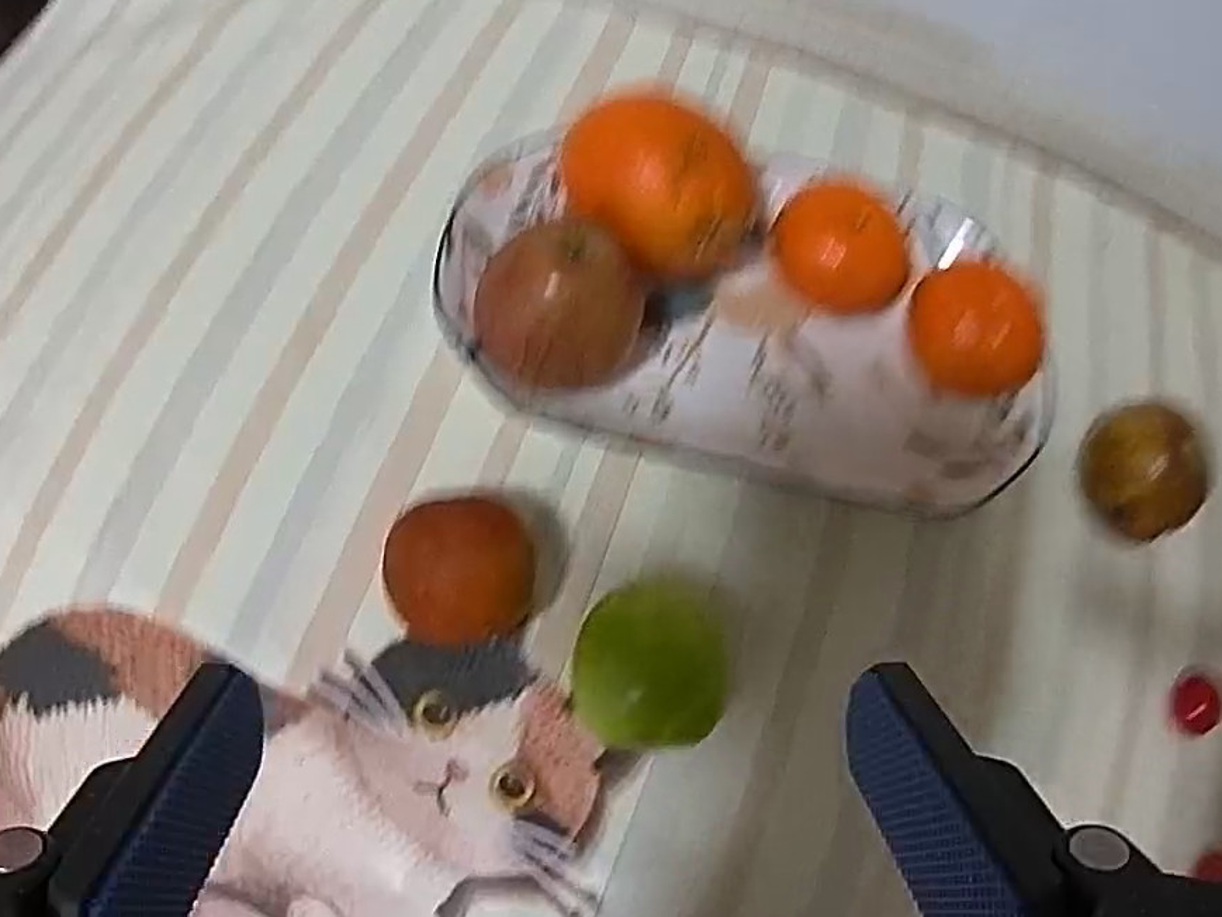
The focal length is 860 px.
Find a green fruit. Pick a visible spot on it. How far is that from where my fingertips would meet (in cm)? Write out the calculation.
Where the fingertips would meet: at (548, 657), depth ~ 13.1 cm
Green fruit: at (650, 650), depth ~ 26.8 cm
Ahead = object depth - fingertip depth = 26.8 - 13.1 = 13.7 cm
Right of the fingertips ~ 3.2 cm
Down from the fingertips ~ 3.4 cm
Straight-line distance = sqrt(ahead**2 + right**2 + down**2) = sqrt(13.7**2 + 3.2**2 + 3.4**2) = 14.5 cm
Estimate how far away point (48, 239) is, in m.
0.379
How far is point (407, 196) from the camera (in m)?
0.393
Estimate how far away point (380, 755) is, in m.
0.295
